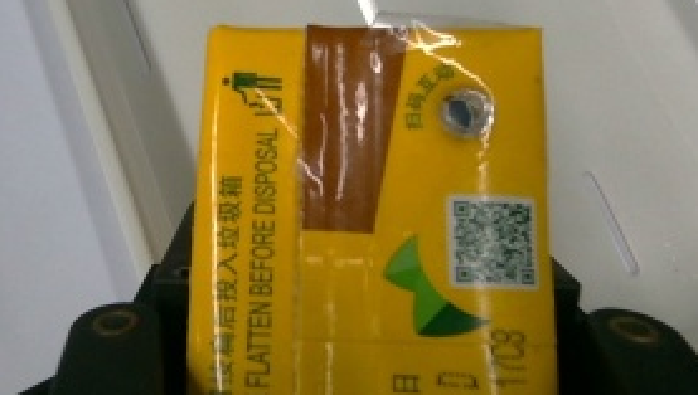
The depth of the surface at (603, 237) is 18.2 cm.
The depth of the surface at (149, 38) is 17.6 cm.
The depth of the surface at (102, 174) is 16.5 cm.
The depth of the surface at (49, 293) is 15.6 cm.
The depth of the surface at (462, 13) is 19.3 cm.
